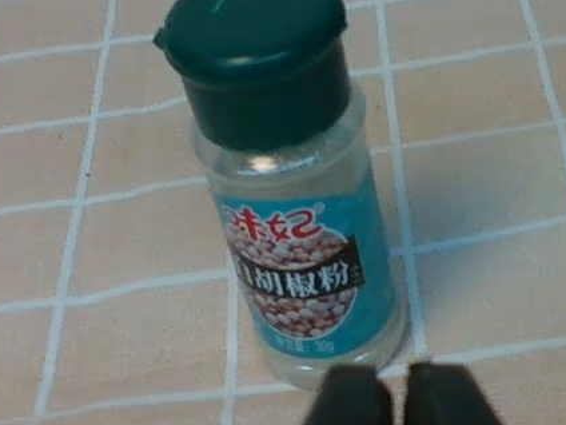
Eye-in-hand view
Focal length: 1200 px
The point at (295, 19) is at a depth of 23.1 cm.
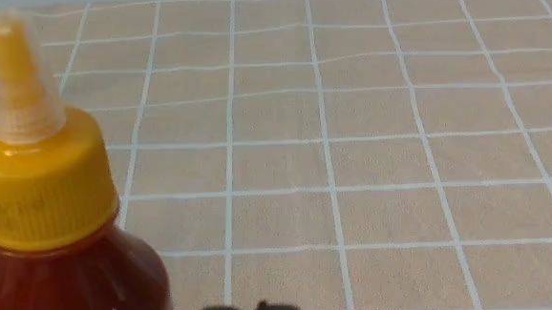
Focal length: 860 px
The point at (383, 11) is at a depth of 57.2 cm.
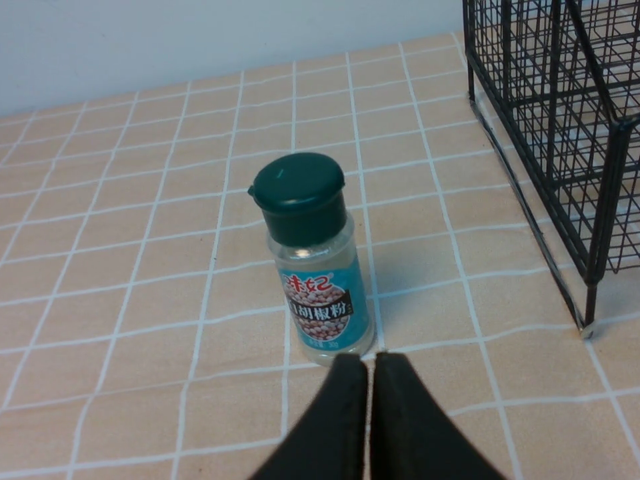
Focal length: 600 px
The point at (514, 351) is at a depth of 27.8 cm.
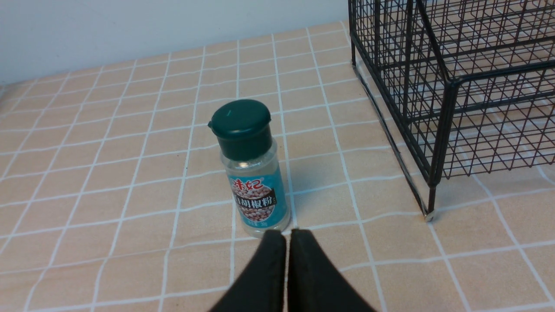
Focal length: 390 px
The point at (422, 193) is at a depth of 30.1 cm.
